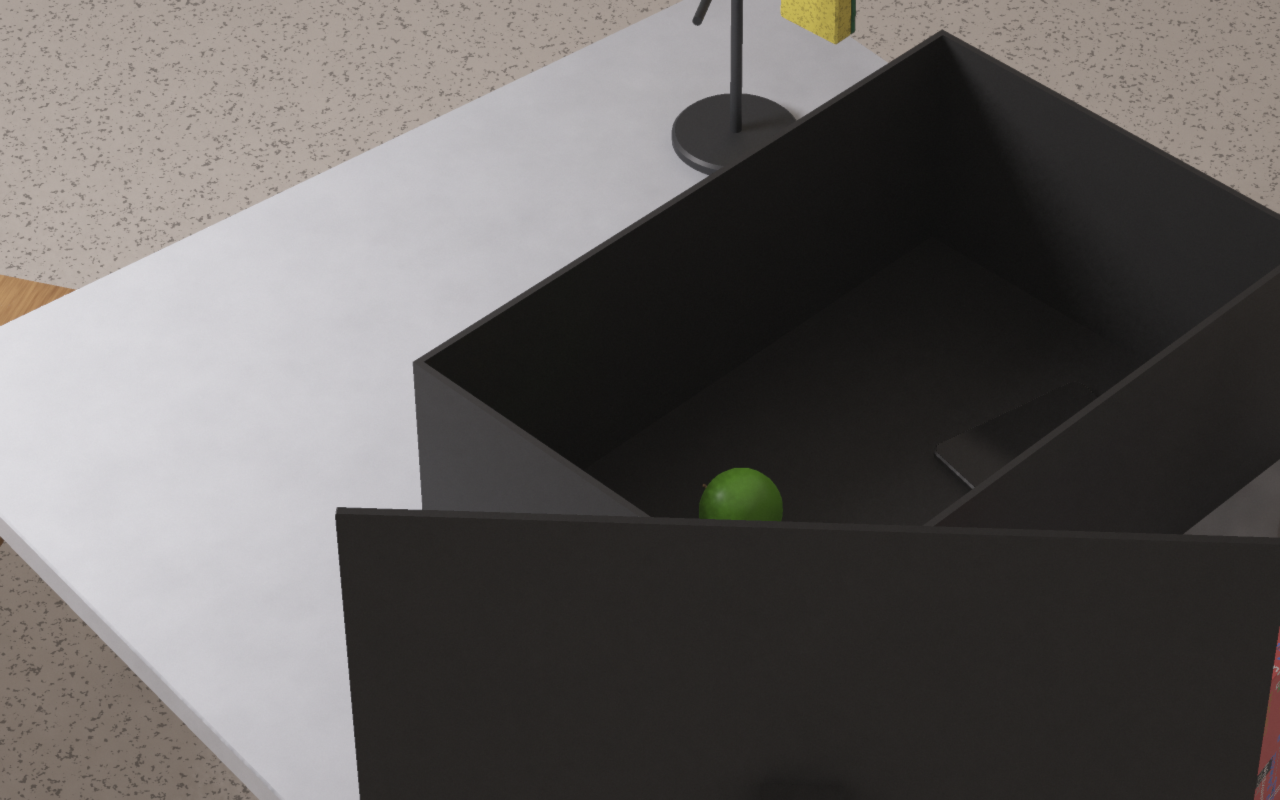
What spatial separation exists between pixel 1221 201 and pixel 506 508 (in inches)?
24.90

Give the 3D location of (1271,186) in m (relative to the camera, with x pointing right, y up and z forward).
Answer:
(0.735, 0.249, 4.296)

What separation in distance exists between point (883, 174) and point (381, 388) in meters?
0.462

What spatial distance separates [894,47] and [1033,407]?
151.9 centimetres

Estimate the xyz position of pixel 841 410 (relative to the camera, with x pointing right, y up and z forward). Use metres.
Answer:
(0.167, -0.009, 3.065)

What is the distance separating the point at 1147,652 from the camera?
2281 millimetres

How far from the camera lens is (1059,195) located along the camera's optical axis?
10.116 feet

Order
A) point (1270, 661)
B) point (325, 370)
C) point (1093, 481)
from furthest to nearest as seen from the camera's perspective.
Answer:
point (325, 370), point (1093, 481), point (1270, 661)

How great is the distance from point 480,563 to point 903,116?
96.6cm

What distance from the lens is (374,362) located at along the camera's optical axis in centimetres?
312.1

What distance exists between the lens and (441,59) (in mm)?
4498

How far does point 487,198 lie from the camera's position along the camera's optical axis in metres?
3.287

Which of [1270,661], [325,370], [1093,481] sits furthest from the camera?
[325,370]

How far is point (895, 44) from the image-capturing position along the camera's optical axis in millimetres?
4513

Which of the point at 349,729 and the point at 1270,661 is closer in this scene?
the point at 1270,661

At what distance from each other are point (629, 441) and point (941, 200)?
378mm

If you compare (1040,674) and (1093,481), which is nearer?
(1040,674)

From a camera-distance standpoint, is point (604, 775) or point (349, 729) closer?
point (604, 775)

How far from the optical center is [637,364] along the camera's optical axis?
2997 millimetres

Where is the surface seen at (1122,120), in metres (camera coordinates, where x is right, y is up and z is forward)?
(0.575, 0.333, 4.394)

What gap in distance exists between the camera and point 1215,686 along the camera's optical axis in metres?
2.298

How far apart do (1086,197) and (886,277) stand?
216 millimetres

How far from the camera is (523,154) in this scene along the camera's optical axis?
10.942 ft
